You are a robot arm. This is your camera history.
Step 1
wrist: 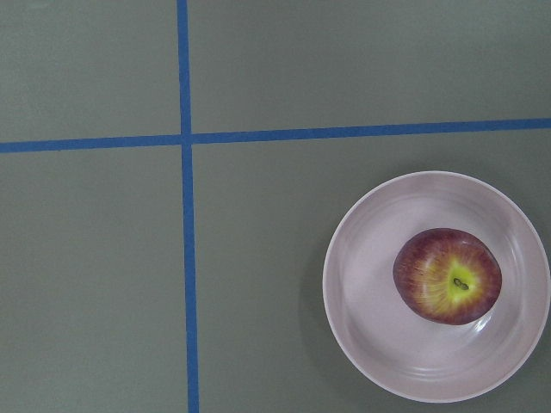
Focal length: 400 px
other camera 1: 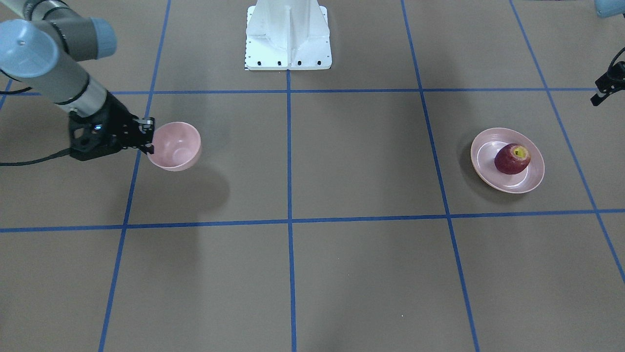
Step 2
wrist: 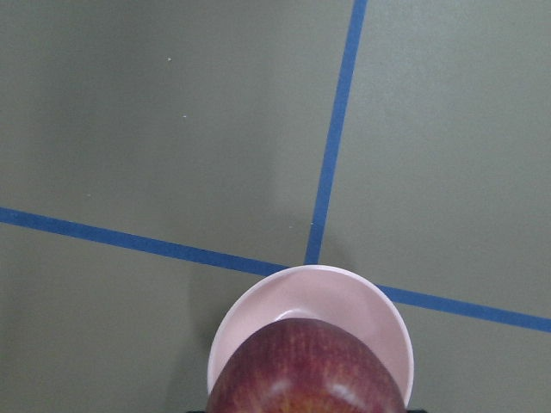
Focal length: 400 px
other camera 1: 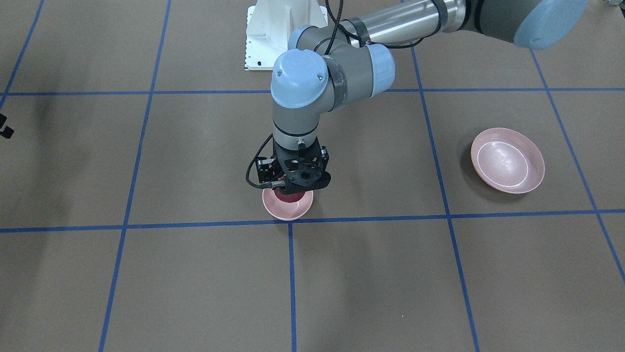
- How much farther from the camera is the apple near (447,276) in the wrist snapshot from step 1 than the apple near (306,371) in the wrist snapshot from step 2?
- 146mm
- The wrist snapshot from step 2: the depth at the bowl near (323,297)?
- approx. 268mm
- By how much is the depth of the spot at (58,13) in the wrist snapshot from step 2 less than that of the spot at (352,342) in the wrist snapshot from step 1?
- 76mm
